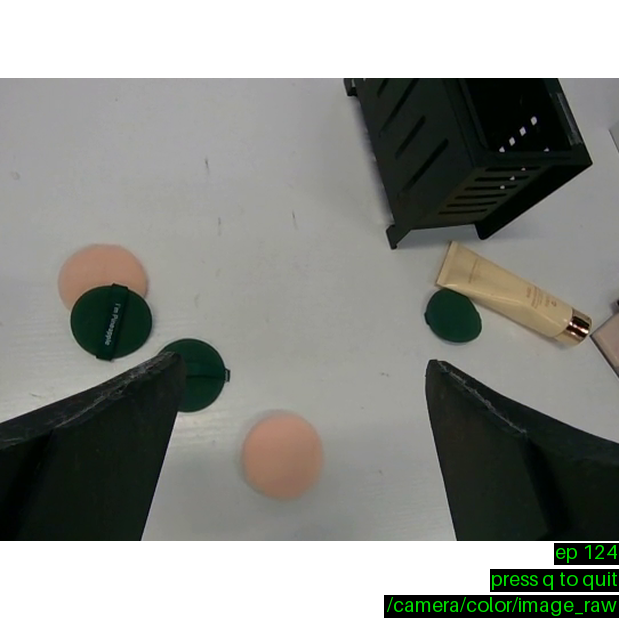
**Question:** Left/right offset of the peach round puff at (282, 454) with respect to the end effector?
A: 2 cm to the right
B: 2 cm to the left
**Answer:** B: 2 cm to the left

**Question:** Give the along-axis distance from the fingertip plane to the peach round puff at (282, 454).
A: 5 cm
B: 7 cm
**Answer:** A: 5 cm

